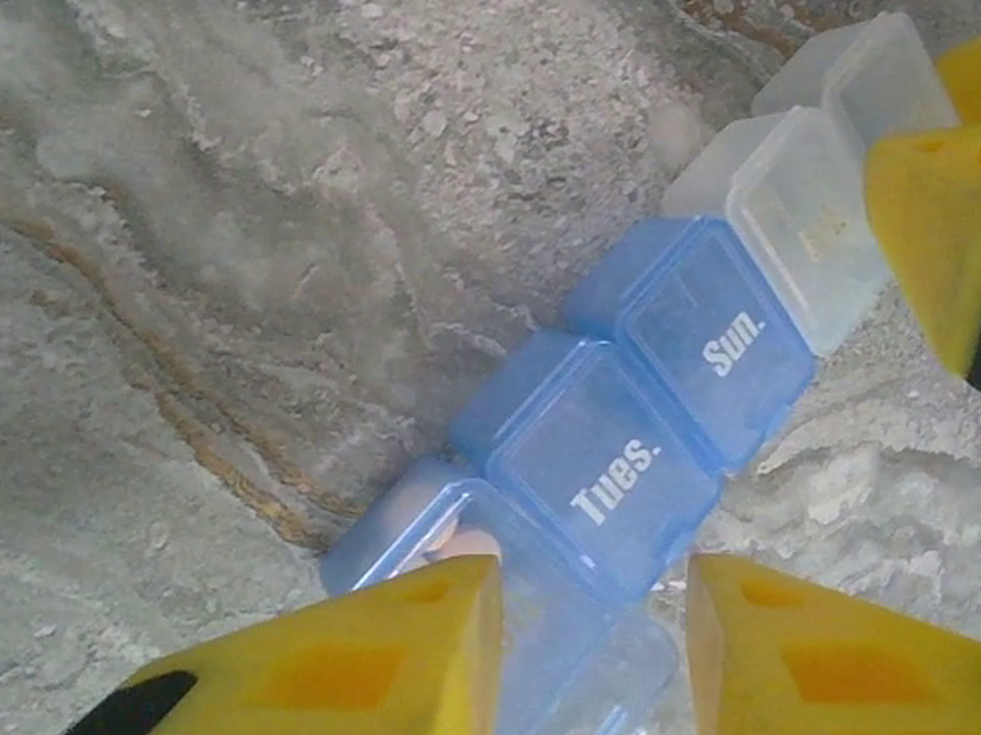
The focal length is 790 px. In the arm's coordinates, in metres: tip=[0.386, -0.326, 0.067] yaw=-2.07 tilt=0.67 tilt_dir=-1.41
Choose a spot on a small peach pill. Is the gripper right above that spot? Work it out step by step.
Small peach pill: pixel (459, 537)
Going straight down, the gripper lands at: (504, 537)
Error right in the image: about -0.006 m
Error up in the image: about 0.001 m
Image right, in the arm's axes = (cos(yaw), sin(yaw)) = (cos(-2.07), sin(-2.07)) = (-0.479, -0.878)
Image up, in the arm's axes = (-sin(yaw), cos(yaw)) = (0.878, -0.479)
Move = error right * image right + error up * image up = -0.006 * (-0.479, -0.878) + 0.001 * (0.878, -0.479) = (0.004, 0.005) m
New position = tip + move = (0.386, -0.326) + (0.004, 0.005) = (0.390, -0.321) m
Length of the move = sqrt(0.004^2 + 0.005^2) = 0.006 m
Lined up (within 0.02 m)? 0.006 < 0.02, so yes
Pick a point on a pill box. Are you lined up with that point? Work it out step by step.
Pill box: pixel (632, 420)
Going straight down, the gripper lands at: (504, 537)
Error right in the image: about 0.023 m
Error up in the image: about 0.015 m
Image right, in the arm's axes = (cos(yaw), sin(yaw)) = (cos(-2.07), sin(-2.07)) = (-0.479, -0.878)
Image up, in the arm's axes = (-sin(yaw), cos(yaw)) = (0.878, -0.479)
Move = error right * image right + error up * image up = 0.023 * (-0.479, -0.878) + 0.015 * (0.878, -0.479) = (0.002, -0.027) m
New position = tip + move = (0.386, -0.326) + (0.002, -0.027) = (0.388, -0.353) m
Length of the move = sqrt(0.002^2 + (-0.027)^2) = 0.027 m
Lined up (within 0.02 m)? 0.027 >= 0.02, so no
